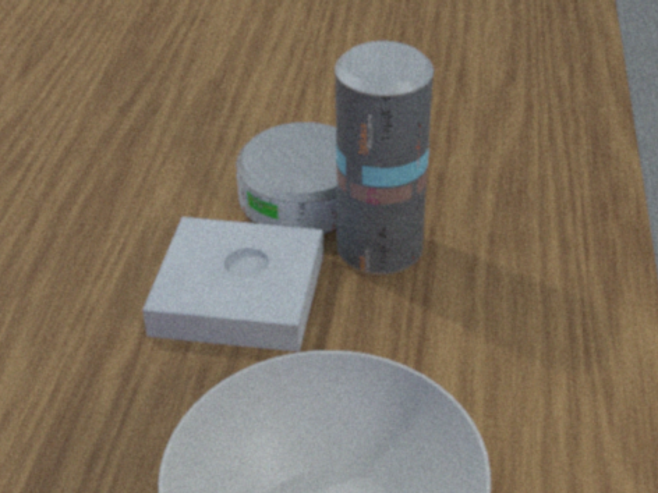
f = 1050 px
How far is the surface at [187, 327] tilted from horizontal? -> About 90°.
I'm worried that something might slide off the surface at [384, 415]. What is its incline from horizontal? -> About 55°.
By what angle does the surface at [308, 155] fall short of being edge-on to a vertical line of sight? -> About 90°.
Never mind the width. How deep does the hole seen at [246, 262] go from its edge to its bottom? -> About 0.5 cm.
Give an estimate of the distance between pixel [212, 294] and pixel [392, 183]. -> About 11.9 cm.
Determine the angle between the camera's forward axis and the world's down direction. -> About 50°.
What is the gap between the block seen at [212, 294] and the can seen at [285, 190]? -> About 1.1 cm.
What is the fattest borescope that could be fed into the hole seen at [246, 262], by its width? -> About 2.6 cm.
